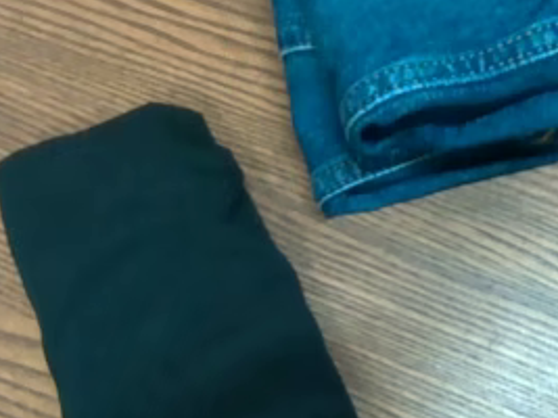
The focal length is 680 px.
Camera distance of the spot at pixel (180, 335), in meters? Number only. 0.251
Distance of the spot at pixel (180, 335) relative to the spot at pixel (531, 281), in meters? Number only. 0.138
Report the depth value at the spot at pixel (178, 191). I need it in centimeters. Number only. 26.5
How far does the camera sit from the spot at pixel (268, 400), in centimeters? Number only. 23.9
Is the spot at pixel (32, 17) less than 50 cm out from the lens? yep
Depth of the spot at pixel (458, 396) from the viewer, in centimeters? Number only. 25.4
